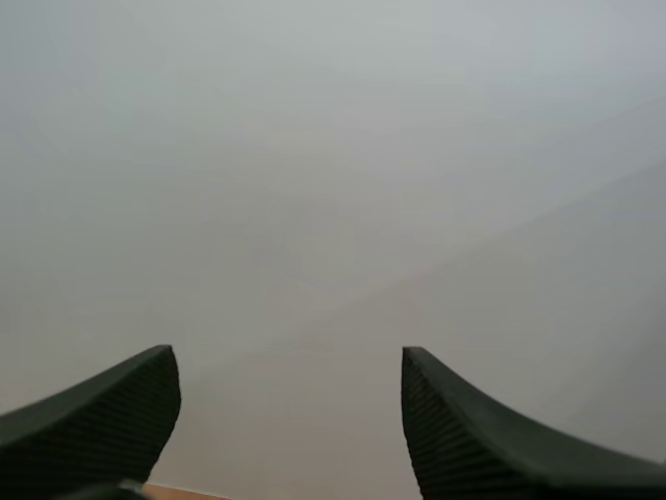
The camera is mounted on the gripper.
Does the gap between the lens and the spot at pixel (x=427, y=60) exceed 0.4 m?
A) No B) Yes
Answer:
A
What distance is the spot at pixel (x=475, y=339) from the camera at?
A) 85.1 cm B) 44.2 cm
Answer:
B
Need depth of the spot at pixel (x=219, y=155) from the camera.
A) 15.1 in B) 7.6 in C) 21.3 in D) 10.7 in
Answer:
A
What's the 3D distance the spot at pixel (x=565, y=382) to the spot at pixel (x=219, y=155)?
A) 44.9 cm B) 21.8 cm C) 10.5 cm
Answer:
A
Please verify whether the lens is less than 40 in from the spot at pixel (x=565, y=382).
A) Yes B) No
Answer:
A
